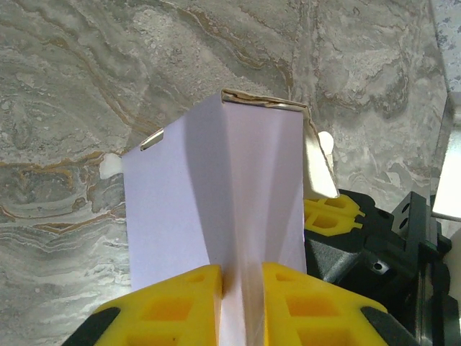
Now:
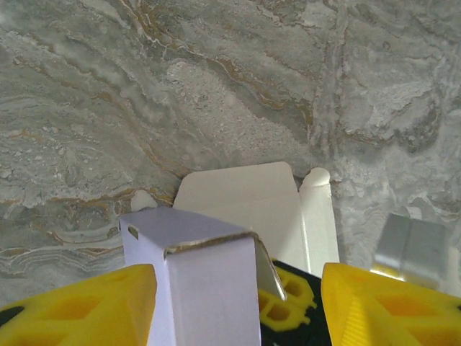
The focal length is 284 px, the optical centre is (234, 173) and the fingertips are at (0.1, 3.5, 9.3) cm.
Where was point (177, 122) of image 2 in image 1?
[149, 77]
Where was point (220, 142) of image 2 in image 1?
[198, 101]
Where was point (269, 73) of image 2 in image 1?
[246, 30]
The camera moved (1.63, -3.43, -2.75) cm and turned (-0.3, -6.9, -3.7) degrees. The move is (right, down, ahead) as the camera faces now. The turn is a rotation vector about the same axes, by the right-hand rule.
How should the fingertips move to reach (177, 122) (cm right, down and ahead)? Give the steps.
Same point in image 1: (149, 77)
Lens distortion: small
Without the rotation = (149, 77) rotated by (0.3, 6.9, 3.7) degrees = (191, 74)
Shift in y = 74 - 122 = -48 px
Pixels from centre = 74 - 173 = -99 px
Depth = (focal length · move down - pixels from centre · move ahead) / shift = (284 · (-3.43) - (-99) · (-2.75)) / (-48) = (-974.12 - 272.25) / (-48) = -1246.37 / (-48) = 26.0 cm
Right of the camera = (x - centre x) · depth / focal length = (177 - 234) · 26.0 / 284 = -5.2 cm
Down from the camera = (y - centre y) · depth / focal length = (122 - 173) · 26.0 / 284 = -4.7 cm
Offset = (right, down, depth) - fingertips = (-5.2, -4.7, 26.0) - (0.1, 3.5, 9.3) = (-5.3, -8.2, 16.7) cm
Would the fingertips close on that exact spot? no
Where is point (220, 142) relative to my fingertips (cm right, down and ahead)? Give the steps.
Same point in image 1: (198, 101)
Lens distortion: small
Without the rotation = (198, 101) rotated by (0.3, 6.9, 3.7) degrees = (237, 99)
Shift in y = 99 - 142 = -43 px
Pixels from centre = 99 - 173 = -74 px
Depth = (focal length · move down - pixels from centre · move ahead) / shift = (284 · (-3.43) - (-74) · (-2.75)) / (-43) = (-974.12 - 203.5) / (-43) = -1177.62 / (-43) = 27.4 cm
Right of the camera = (x - centre x) · depth / focal length = (220 - 234) · 27.4 / 284 = -1.4 cm
Down from the camera = (y - centre y) · depth / focal length = (142 - 173) · 27.4 / 284 = -3.0 cm
Offset = (right, down, depth) - fingertips = (-1.4, -3.0, 27.4) - (0.1, 3.5, 9.3) = (-1.5, -6.5, 18.1) cm
Would the fingertips close on that exact spot? no
